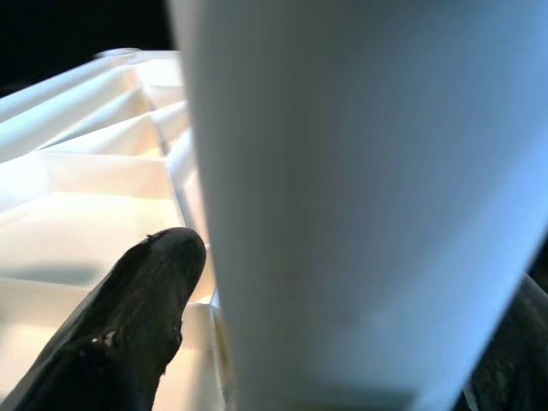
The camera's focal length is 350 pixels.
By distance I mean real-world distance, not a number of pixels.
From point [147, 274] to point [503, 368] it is 70 mm.
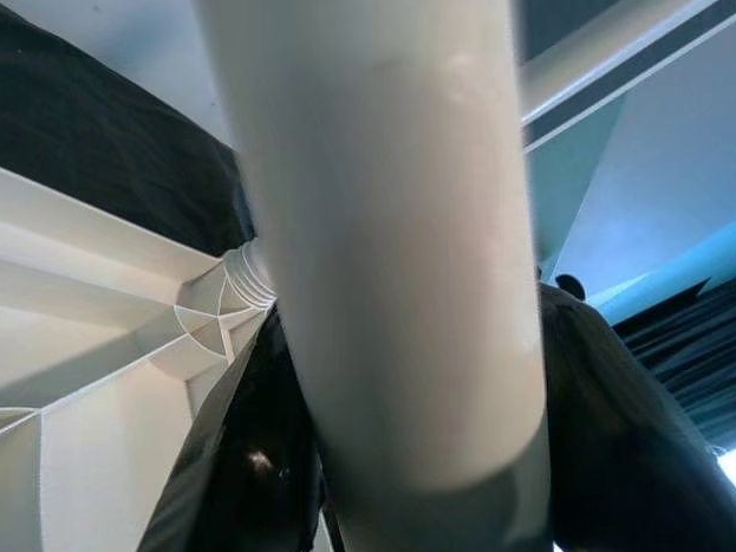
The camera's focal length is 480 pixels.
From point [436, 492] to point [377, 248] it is 31 mm.
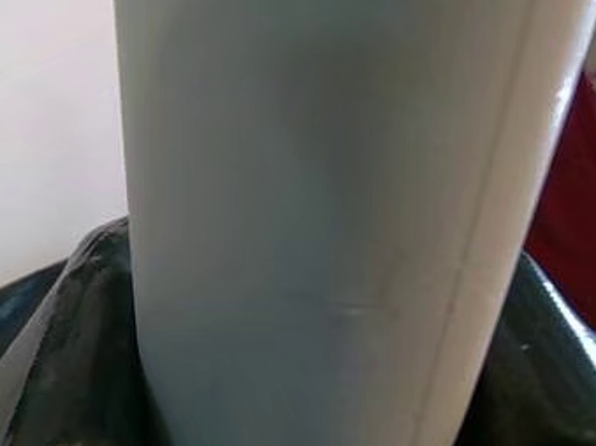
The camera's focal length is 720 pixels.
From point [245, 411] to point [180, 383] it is 6 mm.
